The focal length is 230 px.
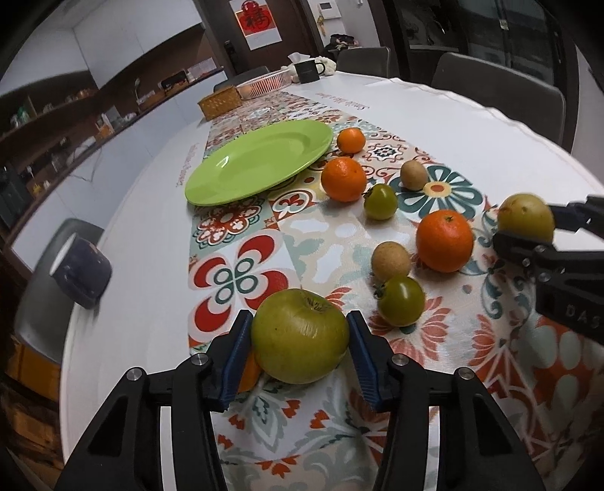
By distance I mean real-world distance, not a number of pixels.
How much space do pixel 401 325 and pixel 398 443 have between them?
0.08 meters

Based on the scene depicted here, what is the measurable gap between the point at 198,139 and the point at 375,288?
2.175 ft

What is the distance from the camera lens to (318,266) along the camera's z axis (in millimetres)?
168

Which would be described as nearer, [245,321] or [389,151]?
[245,321]

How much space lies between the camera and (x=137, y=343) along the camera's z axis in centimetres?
17.2

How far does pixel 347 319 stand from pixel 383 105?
425mm

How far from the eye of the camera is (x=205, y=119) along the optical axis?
0.83 m

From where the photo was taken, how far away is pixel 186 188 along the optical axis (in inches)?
11.40

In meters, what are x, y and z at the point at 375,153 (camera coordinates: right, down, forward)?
(0.090, -0.122, 0.245)

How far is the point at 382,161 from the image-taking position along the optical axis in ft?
0.76

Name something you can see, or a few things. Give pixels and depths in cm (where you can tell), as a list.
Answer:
- black mug (307, 70): 69.3 cm
- green apple (300, 336): 9.4 cm
- white basket (264, 83): 73.1 cm
- dark mug (81, 274)
- empty green plate (261, 160): 30.5 cm
- wicker box (219, 102): 72.0 cm

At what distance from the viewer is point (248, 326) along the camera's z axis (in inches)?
4.16

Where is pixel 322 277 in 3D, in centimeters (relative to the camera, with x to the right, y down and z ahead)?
(1.6, 1.4, 16.2)

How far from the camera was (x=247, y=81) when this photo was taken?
0.86 m

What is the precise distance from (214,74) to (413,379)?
208.0 centimetres

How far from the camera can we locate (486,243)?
13.4 cm

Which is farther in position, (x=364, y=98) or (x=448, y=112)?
(x=364, y=98)

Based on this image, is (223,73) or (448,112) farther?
(223,73)
